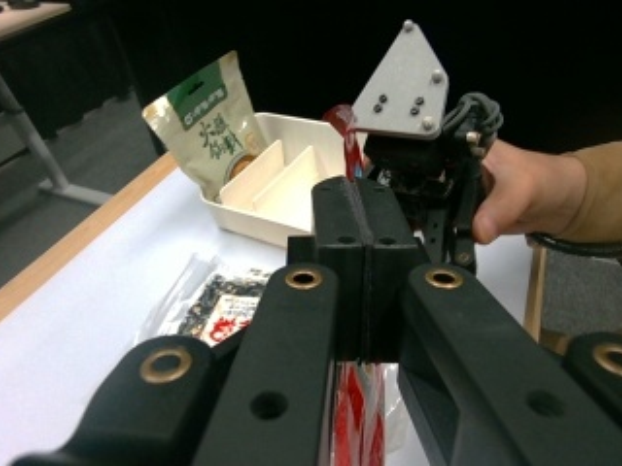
Measured from the camera, the spot at pixel 51,200 is 184.2 cm away.
Between the spot at pixel 4,315 and the spot at pixel 84,385, the one closer to the camera is the spot at pixel 84,385.
Comparing the spot at pixel 414,103 and the spot at pixel 399,261, the smaller distance from the camera belongs to the spot at pixel 399,261.
From the lens, the spot at pixel 424,59 is about 23.2 cm away.
A string stretched from the spot at pixel 414,103 to the spot at pixel 381,284 would measure 16.9 cm.
distance from the spot at pixel 84,385 to the spot at pixel 424,59 is roughly 39.2 cm
